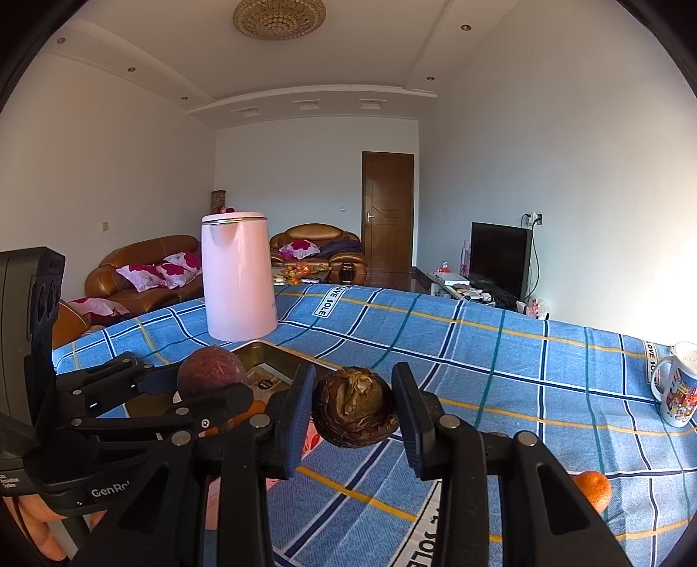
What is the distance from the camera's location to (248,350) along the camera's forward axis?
32.5 centimetres

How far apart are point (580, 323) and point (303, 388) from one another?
1514 mm

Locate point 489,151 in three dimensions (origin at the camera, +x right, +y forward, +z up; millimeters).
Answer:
(1179, 1810, 1278)

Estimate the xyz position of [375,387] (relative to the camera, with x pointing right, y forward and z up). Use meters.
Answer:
(0.010, 0.109, -0.036)

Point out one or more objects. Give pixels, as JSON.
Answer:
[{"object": "loose orange", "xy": [591, 486]}, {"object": "mug", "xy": [675, 385]}]

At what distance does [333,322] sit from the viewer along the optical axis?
0.471 m

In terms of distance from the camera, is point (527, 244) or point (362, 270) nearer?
point (527, 244)

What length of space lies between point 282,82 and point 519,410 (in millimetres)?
3973

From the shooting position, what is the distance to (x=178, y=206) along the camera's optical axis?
3.064m

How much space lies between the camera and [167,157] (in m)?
2.642

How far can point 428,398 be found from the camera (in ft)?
0.305

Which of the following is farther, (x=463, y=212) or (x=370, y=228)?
(x=370, y=228)

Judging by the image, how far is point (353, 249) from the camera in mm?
3626

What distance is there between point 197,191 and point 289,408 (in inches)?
177.33

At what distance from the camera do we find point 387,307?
461 millimetres

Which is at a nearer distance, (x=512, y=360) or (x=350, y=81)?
(x=512, y=360)

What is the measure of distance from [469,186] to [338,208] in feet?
7.674

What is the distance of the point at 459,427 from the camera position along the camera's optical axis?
0.238ft
